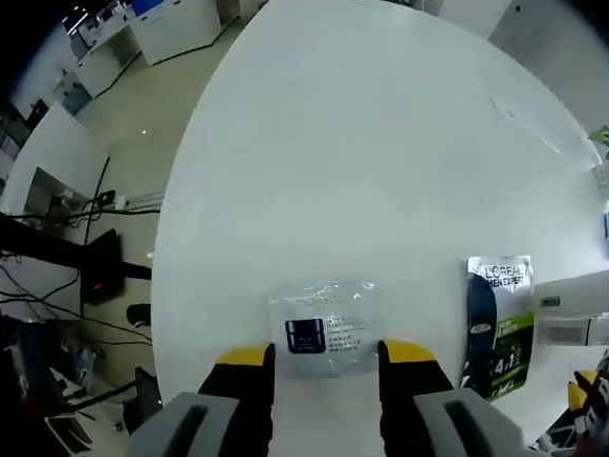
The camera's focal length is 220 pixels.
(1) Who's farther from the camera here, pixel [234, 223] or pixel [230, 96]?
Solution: Comparing pixel [234, 223] with pixel [230, 96], the object at greater depth is pixel [230, 96].
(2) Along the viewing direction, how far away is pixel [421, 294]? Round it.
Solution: In this image, the depth of pixel [421, 294] is roughly 15 centimetres.
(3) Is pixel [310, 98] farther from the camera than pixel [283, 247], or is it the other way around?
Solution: For pixel [310, 98] versus pixel [283, 247], the deeper object is pixel [310, 98].
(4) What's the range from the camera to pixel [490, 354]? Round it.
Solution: The estimated depth of pixel [490, 354] from the camera is 12 centimetres.
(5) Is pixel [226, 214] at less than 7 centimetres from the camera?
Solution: No.
